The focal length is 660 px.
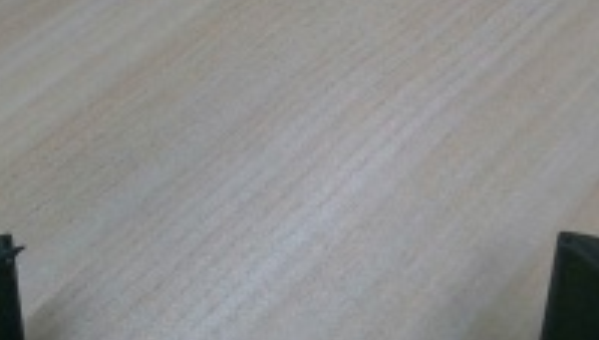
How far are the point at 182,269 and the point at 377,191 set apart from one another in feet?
0.128

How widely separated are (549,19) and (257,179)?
77mm

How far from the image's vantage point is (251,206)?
4.67 inches

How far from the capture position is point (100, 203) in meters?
0.115

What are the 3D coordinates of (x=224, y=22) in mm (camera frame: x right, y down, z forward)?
(-17, -31, 143)

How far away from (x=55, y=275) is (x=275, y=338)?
0.039 meters

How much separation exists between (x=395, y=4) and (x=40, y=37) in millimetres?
77

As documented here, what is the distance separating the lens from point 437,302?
11.2cm

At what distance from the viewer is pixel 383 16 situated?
148 mm

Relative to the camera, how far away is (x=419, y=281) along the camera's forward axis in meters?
0.114

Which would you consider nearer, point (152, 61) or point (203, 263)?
point (203, 263)

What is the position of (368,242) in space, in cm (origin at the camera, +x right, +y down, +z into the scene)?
(1.2, 1.3, 11.7)

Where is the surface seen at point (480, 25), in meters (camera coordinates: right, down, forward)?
(0.039, -0.031, 0.149)

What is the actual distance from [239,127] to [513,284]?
0.057 metres

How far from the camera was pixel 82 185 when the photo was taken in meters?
0.117

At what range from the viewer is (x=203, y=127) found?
127mm

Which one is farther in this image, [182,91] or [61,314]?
[182,91]

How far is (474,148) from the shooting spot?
0.429 ft

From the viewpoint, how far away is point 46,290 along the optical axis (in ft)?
0.346

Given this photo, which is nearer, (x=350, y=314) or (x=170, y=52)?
(x=350, y=314)
